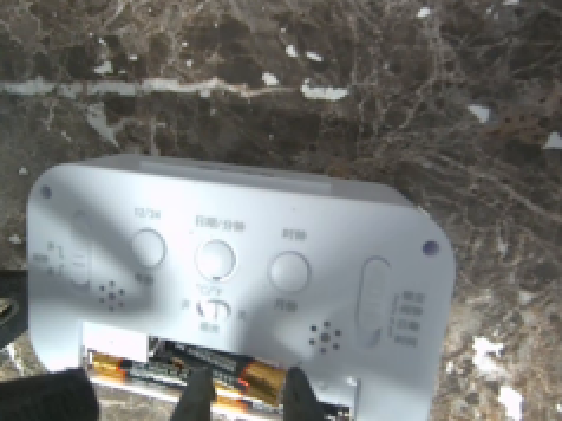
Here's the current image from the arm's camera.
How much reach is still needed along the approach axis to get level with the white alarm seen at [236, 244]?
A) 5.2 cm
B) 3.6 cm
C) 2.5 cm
C
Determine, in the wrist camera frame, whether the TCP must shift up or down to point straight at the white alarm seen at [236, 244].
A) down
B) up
B
